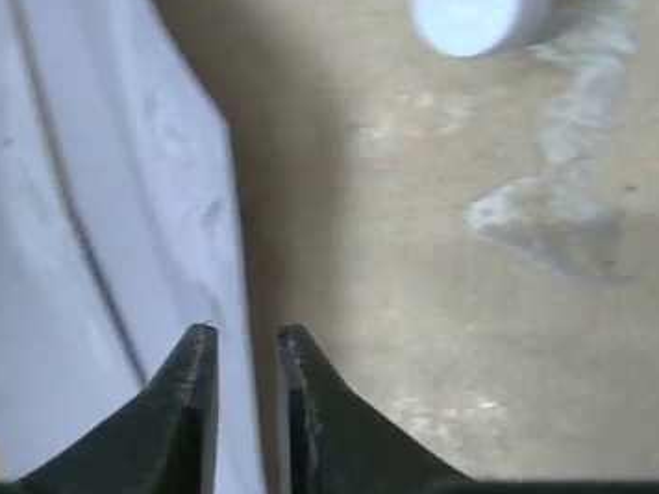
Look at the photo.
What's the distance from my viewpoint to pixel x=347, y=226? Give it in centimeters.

19.0 centimeters.

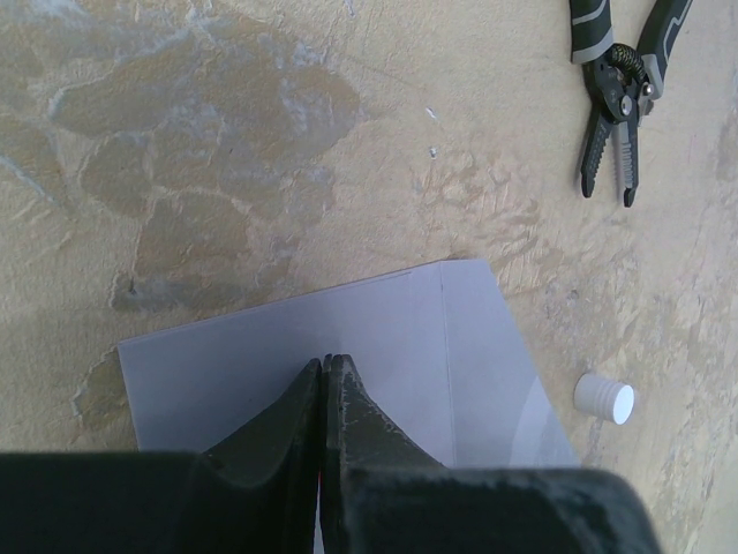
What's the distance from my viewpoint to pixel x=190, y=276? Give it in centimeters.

12.6 centimeters.

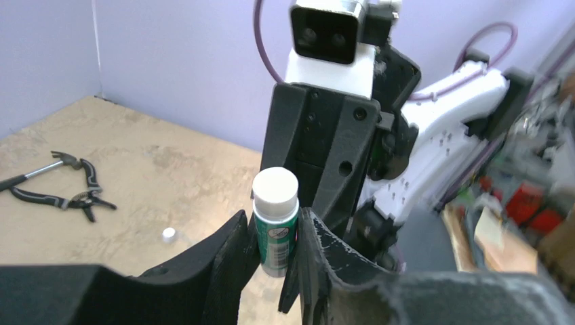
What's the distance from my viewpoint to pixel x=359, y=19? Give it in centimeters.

15.9 centimeters.

